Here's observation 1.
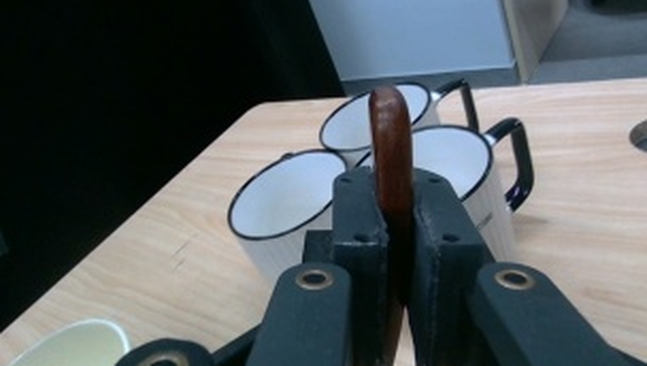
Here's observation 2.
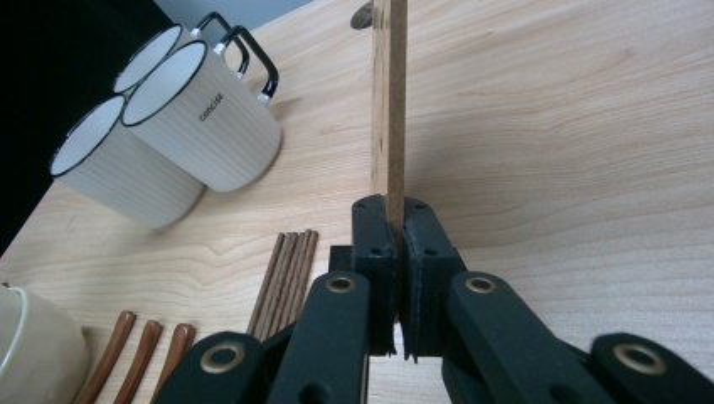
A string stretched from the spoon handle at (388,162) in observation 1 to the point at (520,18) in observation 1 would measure 161.6 cm.
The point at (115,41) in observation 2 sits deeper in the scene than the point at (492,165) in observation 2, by 120.1 cm.
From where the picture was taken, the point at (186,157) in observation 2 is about 27.7 cm away.
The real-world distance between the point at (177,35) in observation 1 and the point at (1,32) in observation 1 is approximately 48.4 cm.
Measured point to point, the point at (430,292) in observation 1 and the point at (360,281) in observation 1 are 1.2 cm apart.
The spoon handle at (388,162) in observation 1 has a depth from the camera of 8.5 cm.
